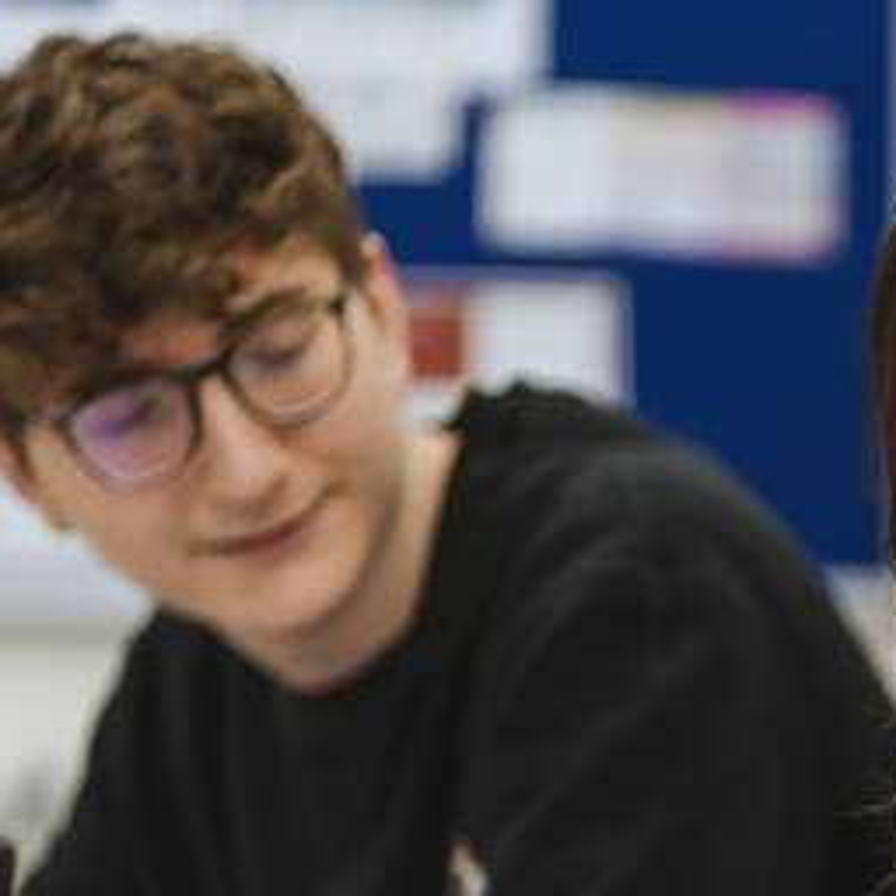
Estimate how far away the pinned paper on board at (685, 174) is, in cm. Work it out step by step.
Edge pixels: (477, 168), (846, 182)
Physical size ≈ 21.8 cm
Size in the image = √((846 - 477)² + (182 - 168)²) = 369 px
Focal length ≈ 5310 px
Depth = focal length · physical size / size in the image = 5310 · 21.8 / 369 = 313.7 cm
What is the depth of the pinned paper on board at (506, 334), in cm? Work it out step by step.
Edge pixels: (410, 345), (631, 336)
Physical size ≈ 12.8 cm
Size in the image = √((631 - 410)² + (345 - 336)²) = 221 px
Depth = focal length · physical size / size in the image = 5310 · 12.8 / 221 = 307.5 cm
